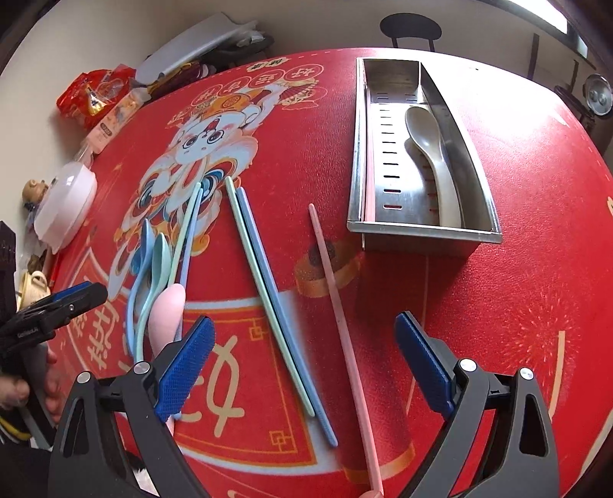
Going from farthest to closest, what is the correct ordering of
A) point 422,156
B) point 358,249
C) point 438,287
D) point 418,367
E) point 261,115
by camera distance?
point 261,115 > point 422,156 > point 358,249 > point 438,287 > point 418,367

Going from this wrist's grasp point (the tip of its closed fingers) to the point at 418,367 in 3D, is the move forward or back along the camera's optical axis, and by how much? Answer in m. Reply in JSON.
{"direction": "back", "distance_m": 0.047}

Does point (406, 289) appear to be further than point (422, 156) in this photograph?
No

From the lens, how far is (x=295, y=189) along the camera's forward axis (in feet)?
0.676

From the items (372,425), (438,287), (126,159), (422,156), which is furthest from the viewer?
(126,159)

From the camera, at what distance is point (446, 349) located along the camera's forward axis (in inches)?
2.99

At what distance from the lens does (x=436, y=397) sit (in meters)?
0.064

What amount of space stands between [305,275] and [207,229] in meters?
0.111

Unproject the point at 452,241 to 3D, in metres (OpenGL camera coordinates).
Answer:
(0.091, 0.008, -0.123)

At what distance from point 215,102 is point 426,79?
0.359 meters

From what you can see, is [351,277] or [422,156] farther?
[422,156]

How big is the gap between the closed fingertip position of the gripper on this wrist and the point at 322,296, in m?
0.034

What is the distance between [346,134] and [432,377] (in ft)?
0.756

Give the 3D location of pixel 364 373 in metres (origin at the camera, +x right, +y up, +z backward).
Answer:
(0.039, -0.074, -0.131)

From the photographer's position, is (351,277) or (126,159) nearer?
(351,277)

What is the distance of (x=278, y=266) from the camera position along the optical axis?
17.8 cm

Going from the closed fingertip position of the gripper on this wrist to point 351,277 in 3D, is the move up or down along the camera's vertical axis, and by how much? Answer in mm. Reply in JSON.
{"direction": "up", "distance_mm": 22}

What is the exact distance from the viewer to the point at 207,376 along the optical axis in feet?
0.504

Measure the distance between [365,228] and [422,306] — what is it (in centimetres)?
6.6

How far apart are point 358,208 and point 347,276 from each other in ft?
0.165

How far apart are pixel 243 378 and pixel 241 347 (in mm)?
23

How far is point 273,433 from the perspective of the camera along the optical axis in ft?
0.412

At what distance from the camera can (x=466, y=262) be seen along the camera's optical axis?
0.140 meters

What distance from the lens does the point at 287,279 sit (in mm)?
172

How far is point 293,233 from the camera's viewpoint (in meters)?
0.186

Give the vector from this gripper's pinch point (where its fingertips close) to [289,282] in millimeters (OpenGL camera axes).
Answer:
(-10, 17, -41)

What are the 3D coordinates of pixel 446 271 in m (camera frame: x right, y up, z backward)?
(0.101, -0.011, -0.143)
